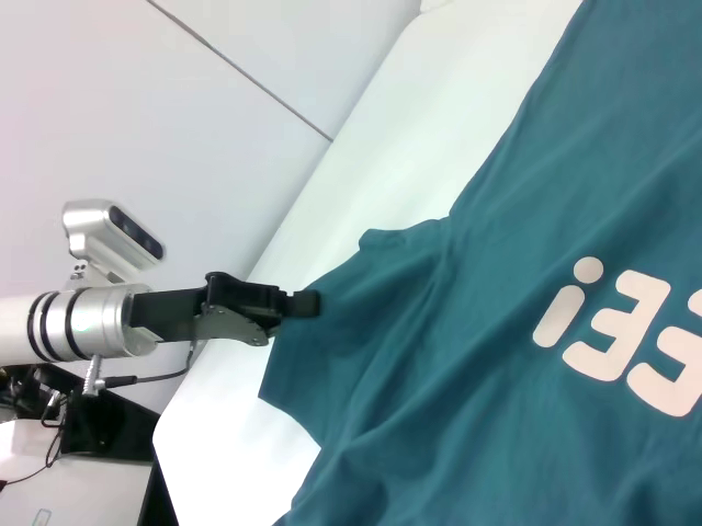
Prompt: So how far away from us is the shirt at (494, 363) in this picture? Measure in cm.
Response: 35.2

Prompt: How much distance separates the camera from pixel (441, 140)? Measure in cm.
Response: 57.7

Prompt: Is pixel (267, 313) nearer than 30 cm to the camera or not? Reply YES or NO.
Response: NO

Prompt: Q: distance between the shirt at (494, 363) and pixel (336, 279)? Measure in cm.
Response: 19.5

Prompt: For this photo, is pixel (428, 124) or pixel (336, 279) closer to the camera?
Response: pixel (336, 279)

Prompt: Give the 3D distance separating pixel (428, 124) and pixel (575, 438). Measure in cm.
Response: 38.6

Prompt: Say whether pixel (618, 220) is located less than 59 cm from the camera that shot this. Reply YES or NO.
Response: YES

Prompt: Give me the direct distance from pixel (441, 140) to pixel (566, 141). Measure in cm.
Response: 18.1

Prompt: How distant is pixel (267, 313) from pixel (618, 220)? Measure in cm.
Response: 24.1

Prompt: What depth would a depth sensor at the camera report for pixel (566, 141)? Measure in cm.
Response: 40.7

